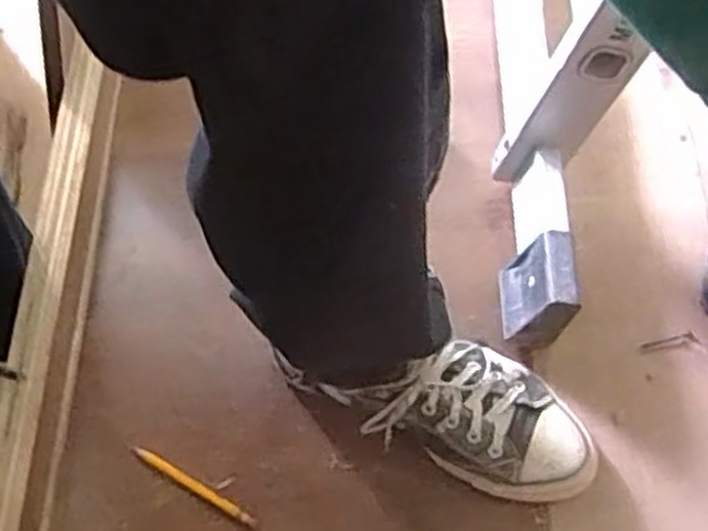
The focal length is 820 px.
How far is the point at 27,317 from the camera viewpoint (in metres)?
0.73

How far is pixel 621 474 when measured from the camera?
672 mm

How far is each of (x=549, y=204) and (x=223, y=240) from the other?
32.8 cm

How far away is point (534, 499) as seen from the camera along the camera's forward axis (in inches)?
25.17

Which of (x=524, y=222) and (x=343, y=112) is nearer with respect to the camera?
(x=343, y=112)

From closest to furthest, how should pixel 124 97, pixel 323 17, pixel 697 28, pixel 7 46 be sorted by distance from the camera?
pixel 323 17 → pixel 697 28 → pixel 124 97 → pixel 7 46

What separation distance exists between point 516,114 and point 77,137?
440 millimetres

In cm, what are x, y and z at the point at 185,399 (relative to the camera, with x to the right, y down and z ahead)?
(-15.0, 12.0, 73.3)

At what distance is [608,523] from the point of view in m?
0.65

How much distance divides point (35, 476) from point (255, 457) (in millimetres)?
181

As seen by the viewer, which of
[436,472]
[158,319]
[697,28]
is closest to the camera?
[697,28]

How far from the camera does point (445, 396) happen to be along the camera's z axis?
0.64 metres

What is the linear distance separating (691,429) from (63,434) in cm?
54.2

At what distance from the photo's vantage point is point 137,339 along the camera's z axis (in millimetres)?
767

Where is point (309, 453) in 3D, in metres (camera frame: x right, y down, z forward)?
(-0.037, 0.160, 0.691)

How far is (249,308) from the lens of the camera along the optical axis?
61.9cm

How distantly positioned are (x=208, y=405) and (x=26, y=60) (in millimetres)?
926

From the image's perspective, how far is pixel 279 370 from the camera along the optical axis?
2.404 feet

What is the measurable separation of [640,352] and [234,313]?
37.3 cm

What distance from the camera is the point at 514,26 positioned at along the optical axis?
33.23 inches

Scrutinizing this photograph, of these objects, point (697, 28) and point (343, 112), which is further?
point (697, 28)

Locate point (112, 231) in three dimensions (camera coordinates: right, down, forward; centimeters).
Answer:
(-23.8, -3.3, 82.1)

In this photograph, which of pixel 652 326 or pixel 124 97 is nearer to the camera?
pixel 652 326
